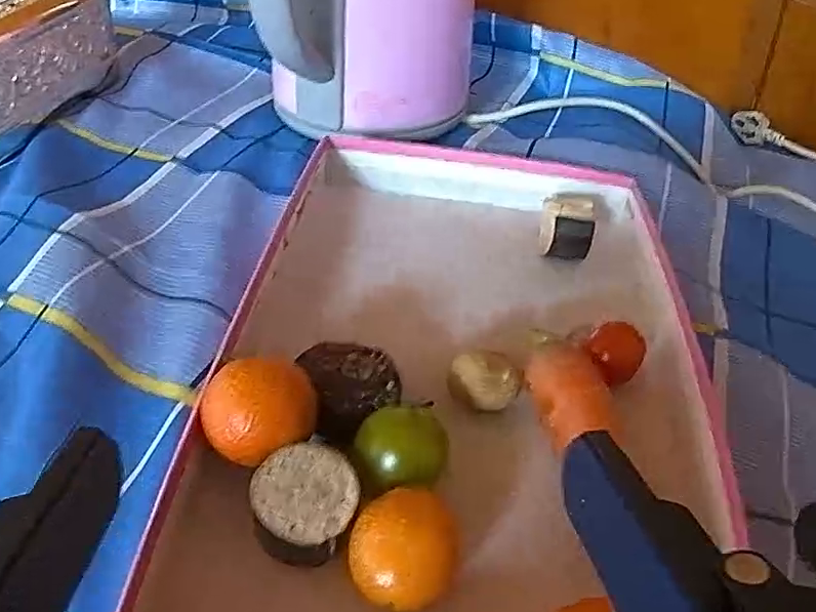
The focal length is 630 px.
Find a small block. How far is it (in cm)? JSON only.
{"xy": [567, 226], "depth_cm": 30.7}
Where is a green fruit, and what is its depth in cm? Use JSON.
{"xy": [402, 445], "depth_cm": 19.7}
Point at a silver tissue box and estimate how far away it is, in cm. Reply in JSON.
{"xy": [3, 68], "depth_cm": 38.5}
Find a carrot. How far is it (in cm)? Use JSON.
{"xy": [564, 389], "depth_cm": 22.1}
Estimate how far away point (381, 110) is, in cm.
39.8
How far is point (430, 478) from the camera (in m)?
0.197
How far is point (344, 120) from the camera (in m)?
0.403
